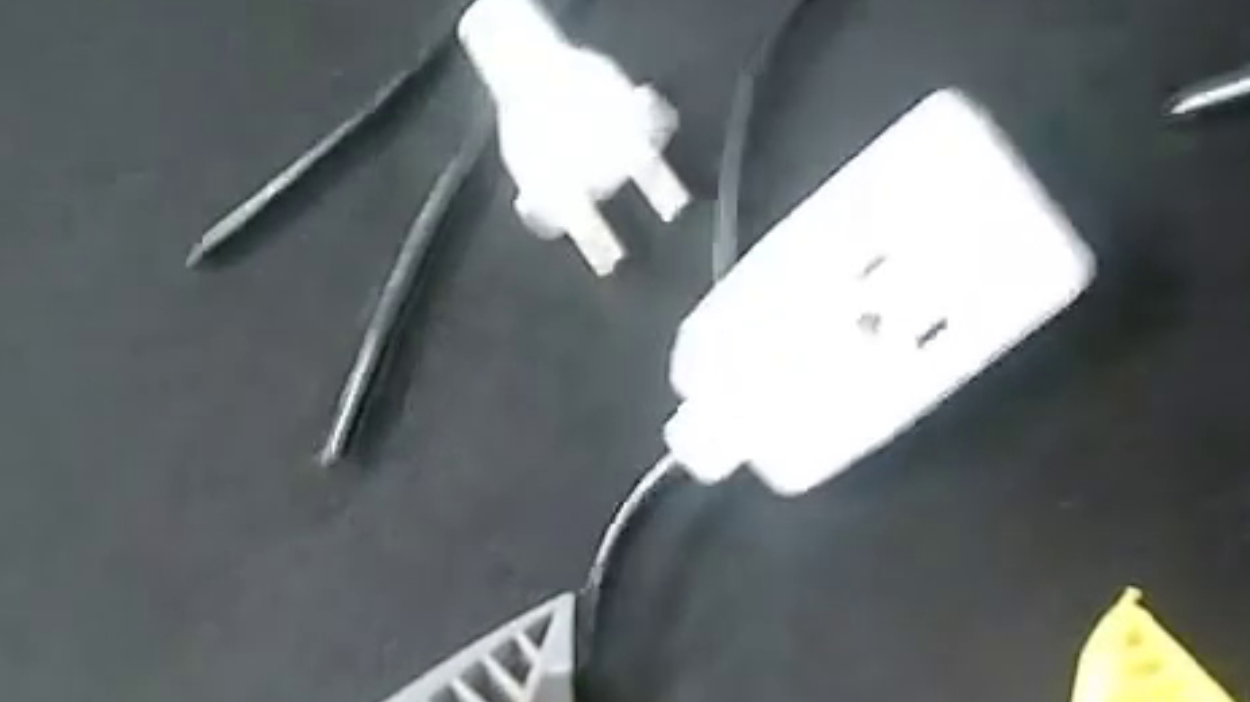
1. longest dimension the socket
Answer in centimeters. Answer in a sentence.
Measured along its longest side, the socket is about 6.3 cm.
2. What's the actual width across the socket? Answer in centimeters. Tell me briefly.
The true width of the socket is 3.3 cm.
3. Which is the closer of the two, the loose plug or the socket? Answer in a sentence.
Between the loose plug and the socket, the lens is nearest to the socket.
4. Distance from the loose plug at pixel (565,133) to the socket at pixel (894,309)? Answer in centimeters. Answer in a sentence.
The estimated distance from the loose plug to the socket is 6.2 cm.
